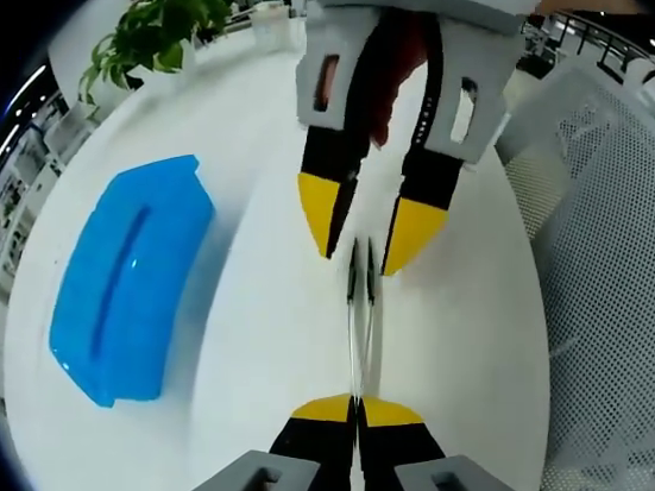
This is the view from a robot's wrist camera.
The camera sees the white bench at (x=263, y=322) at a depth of 140 mm.
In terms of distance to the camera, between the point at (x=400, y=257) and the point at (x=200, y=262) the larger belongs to the point at (x=200, y=262).
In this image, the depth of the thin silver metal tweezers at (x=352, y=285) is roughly 142 mm.
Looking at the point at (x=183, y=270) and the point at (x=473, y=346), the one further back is the point at (x=183, y=270).
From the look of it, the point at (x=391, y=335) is 128 mm from the camera.
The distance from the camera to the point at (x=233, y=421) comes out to 111 mm.
